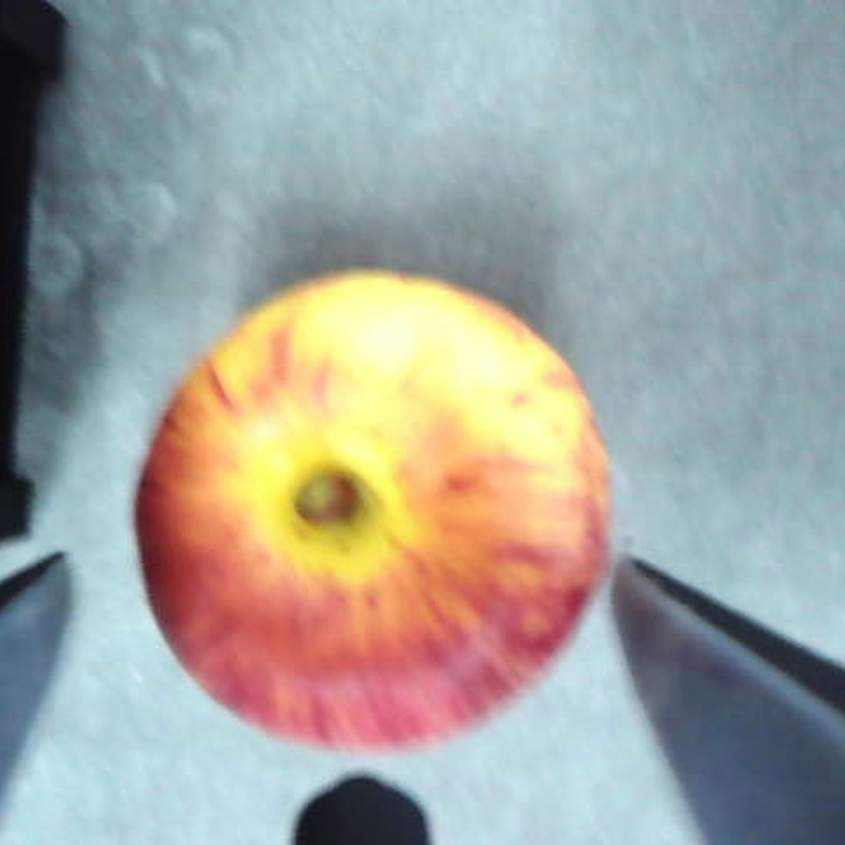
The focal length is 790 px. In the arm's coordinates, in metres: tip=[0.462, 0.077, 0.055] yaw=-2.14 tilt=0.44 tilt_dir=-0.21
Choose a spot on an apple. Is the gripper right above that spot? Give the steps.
Apple: pixel (372, 506)
Spot straight below the gripper: (349, 573)
Error right in the image ≈ 0.008 m
Error up in the image ≈ 0.013 m
Image right, in the arm's axes = (cos(yaw), sin(yaw)) = (cos(-2.14), sin(-2.14)) = (-0.539, -0.842)
Image up, in the arm's axes = (-sin(yaw), cos(yaw)) = (0.842, -0.539)
Move = error right × image right + error up × image up = 0.008 × (-0.539, -0.842) + 0.013 × (0.842, -0.539) = (0.007, -0.014) m
Target = tip + move = (0.462, 0.077) + (0.007, -0.014) = (0.469, 0.063) m
Distance to move = √(0.007² + (-0.014)²) = 0.016 m
Lined up (within 0.02 m)? 0.016 < 0.02, so yes
